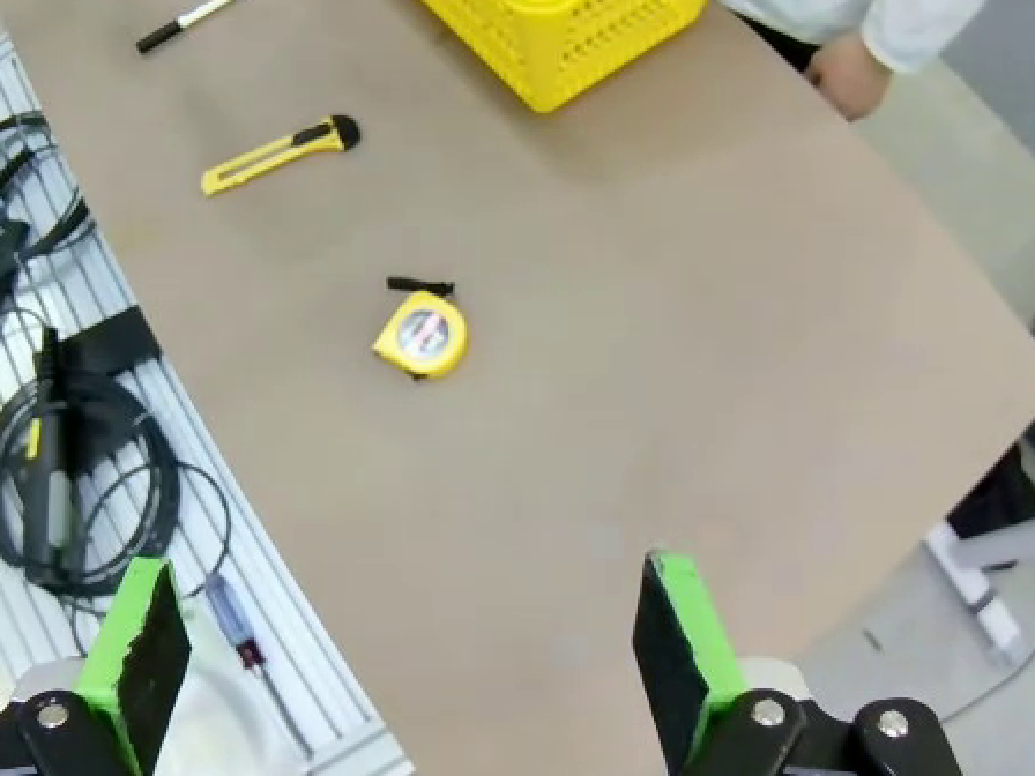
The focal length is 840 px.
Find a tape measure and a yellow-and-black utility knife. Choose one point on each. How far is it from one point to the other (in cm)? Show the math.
Tape measure: pixel (426, 336), depth ~ 61.6 cm
Yellow-and-black utility knife: pixel (333, 137), depth ~ 70.6 cm
Offset across the image ~ 18.4 cm
Depth offset = 70.6 - 61.6 = 9.0 cm
Distance = sqrt(offset across the image**2 + depth offset**2) = sqrt(18.4**2 + 9.0**2) = 20.5 cm
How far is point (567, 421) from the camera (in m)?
0.60
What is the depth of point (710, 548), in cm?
55.3
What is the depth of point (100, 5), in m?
0.83
